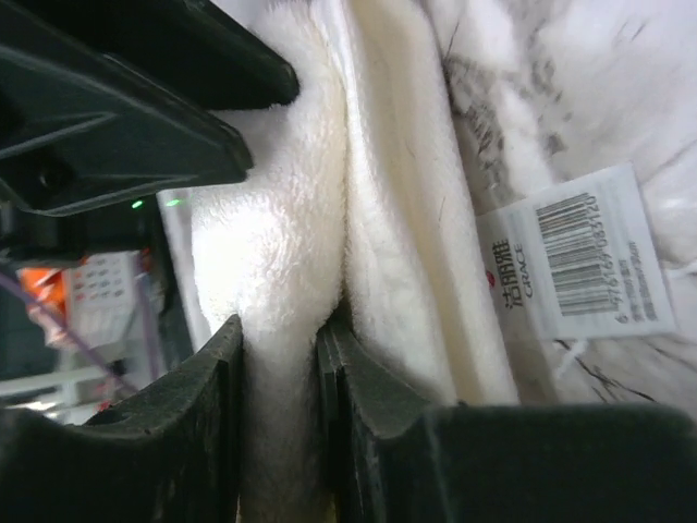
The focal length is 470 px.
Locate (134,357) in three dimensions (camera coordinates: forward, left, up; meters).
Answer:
(0.725, 0.342, -0.154)

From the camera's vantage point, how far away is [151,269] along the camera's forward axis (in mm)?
466

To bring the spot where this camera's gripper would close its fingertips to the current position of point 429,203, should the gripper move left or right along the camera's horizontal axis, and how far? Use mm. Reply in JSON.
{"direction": "right", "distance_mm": 39}

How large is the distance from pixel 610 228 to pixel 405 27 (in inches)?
2.79

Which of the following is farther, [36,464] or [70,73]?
[70,73]

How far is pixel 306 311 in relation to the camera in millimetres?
124

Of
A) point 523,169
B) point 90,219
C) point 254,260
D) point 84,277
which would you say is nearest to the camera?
point 523,169

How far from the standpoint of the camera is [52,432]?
0.035 m

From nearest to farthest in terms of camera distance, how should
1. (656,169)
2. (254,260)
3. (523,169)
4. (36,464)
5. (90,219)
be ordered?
(36,464) → (656,169) → (523,169) → (254,260) → (90,219)

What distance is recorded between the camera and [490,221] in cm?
11.3

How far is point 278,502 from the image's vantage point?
0.116 m

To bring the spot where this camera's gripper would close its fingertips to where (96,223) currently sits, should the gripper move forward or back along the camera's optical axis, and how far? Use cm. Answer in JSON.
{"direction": "forward", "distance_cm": 28.2}

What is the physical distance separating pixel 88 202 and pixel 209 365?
0.082 m

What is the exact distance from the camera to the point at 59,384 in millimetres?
1842

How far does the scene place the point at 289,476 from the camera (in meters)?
0.117

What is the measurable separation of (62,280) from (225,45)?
1.847 feet

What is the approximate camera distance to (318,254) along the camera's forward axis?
0.412 feet

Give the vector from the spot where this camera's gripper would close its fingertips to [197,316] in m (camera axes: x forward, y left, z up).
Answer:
(0.204, 0.095, -0.023)

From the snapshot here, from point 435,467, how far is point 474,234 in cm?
8.3

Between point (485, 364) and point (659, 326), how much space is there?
3.5 centimetres

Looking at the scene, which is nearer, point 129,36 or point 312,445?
point 312,445

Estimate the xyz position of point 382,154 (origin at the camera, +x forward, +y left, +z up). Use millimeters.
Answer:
(120, -8, 27)

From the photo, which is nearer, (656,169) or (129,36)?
(656,169)

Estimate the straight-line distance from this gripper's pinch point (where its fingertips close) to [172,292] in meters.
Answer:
0.313

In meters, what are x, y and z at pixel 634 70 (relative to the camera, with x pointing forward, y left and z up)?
(0.084, -0.048, 0.033)

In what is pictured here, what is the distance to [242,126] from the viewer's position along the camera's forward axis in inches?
5.69
